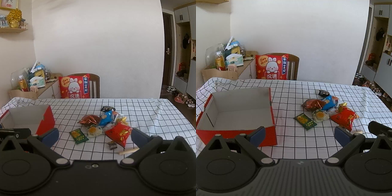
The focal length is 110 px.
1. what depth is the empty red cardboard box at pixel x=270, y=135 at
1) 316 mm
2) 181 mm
1
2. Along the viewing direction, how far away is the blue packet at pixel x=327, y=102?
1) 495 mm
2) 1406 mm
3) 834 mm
1
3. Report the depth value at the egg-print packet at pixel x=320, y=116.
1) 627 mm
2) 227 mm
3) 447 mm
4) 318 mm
3
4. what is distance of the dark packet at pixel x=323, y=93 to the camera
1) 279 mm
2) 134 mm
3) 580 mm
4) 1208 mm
3
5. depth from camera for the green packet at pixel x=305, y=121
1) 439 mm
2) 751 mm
1
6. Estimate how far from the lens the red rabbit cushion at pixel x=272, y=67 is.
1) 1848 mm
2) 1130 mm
2
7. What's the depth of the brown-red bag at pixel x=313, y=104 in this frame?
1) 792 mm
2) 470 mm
2
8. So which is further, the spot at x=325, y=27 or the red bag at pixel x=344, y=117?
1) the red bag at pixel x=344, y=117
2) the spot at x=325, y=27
2
